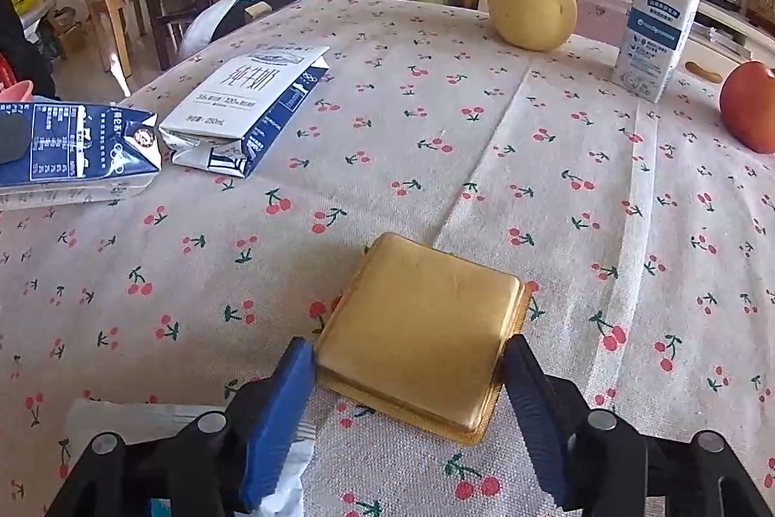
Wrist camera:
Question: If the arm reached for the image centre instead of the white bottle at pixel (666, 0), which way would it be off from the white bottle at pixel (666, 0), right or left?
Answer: Left.

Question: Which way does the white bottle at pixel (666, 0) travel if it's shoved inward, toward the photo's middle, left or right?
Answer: Left.

